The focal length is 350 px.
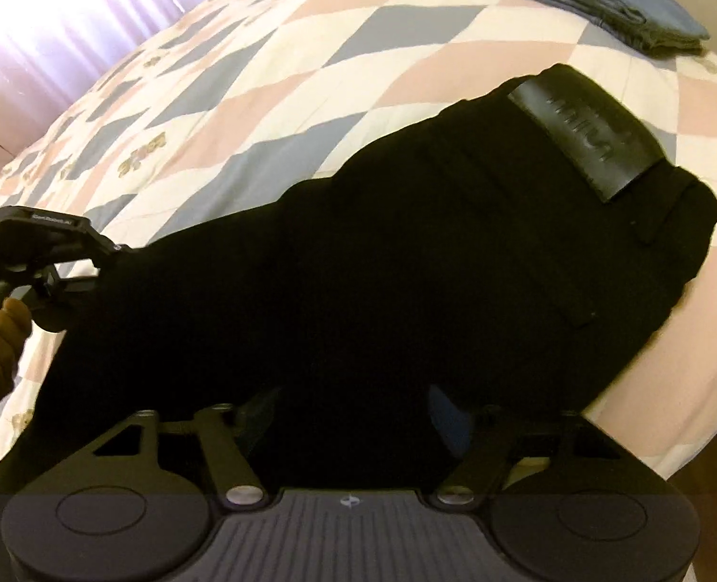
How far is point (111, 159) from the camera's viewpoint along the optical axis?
0.415 meters

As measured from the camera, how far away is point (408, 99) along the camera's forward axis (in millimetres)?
265

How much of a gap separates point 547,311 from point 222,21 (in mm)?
863

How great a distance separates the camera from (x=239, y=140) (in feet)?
1.006

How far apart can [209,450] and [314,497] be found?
0.029 metres

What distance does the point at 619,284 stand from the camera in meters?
0.137

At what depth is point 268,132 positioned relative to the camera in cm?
29.6

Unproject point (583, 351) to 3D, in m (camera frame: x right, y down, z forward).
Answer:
(0.100, 0.025, 0.136)

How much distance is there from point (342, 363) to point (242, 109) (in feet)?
1.030

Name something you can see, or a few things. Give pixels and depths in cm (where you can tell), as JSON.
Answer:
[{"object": "patchwork quilt", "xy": [307, 84], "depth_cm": 31.7}, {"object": "pale curtain", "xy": [45, 41]}]

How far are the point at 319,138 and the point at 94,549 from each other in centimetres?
28.7

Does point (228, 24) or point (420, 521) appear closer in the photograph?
point (420, 521)

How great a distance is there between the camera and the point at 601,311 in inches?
5.40

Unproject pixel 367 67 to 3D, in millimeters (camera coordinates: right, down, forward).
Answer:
(11, -220, 303)

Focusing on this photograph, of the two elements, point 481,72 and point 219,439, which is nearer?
point 219,439

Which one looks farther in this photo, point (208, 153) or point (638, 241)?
point (208, 153)

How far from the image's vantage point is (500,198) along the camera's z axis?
6.59 inches

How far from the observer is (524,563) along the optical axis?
0.126 feet
